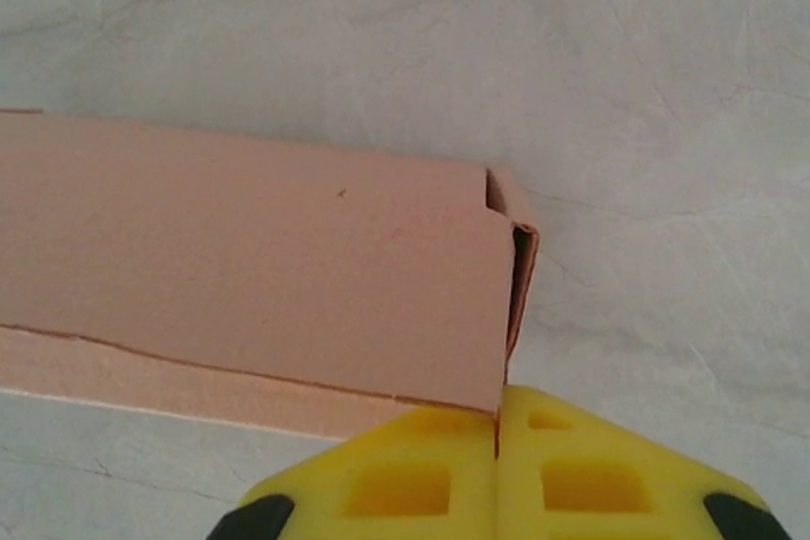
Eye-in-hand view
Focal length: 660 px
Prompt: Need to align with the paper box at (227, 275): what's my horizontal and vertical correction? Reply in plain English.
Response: It needs 4.0 centimeters left and 1.6 centimeters up.

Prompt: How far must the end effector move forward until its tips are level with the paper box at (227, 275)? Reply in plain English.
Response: It's 1.3 centimeters.

